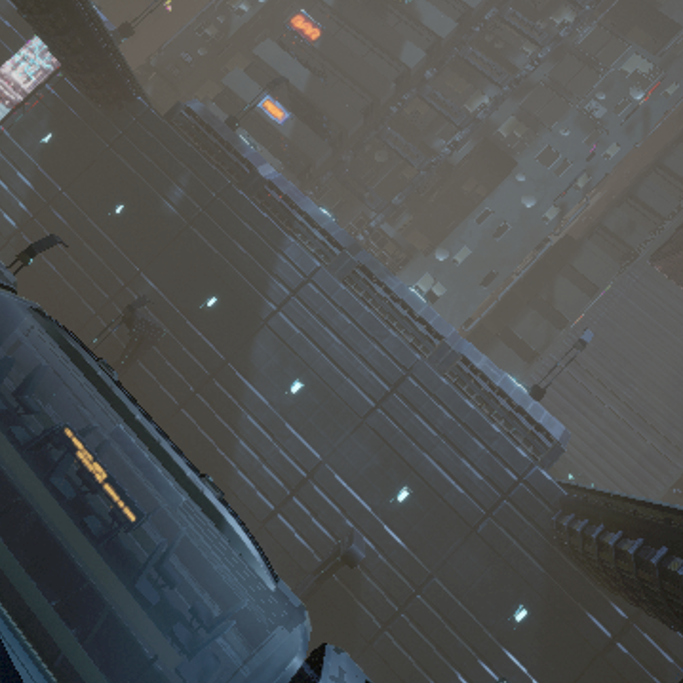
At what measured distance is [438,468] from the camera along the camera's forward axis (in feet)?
85.7

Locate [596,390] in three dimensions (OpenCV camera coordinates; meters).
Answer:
(14.48, 2.60, 37.58)

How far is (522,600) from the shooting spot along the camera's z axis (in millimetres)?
25615

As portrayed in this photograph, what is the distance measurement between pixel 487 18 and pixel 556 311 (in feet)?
66.2

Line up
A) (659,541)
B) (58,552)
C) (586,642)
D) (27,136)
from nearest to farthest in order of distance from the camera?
(58,552), (659,541), (586,642), (27,136)

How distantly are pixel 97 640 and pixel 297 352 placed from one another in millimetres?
16616

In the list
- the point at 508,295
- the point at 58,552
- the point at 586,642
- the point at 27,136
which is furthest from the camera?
the point at 508,295

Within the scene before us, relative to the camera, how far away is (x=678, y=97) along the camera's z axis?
4174cm

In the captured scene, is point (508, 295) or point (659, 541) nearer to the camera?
point (659, 541)

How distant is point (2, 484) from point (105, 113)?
904 inches

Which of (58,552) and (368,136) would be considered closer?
(58,552)

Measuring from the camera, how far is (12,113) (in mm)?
28207

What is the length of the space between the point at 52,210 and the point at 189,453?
13523mm

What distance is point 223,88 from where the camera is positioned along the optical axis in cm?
4229

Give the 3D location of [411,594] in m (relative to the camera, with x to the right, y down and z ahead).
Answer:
(2.57, 9.74, 25.47)

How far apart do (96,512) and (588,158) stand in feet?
130

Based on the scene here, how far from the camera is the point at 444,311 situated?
131ft

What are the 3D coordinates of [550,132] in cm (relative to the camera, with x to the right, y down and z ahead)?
(1388, -1428, 4151)

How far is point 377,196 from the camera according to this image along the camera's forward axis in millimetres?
39052

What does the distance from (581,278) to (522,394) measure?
18.0 meters

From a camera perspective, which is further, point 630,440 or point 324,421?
point 630,440

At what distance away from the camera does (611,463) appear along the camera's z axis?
37035 millimetres

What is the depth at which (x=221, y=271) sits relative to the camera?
27.4 metres
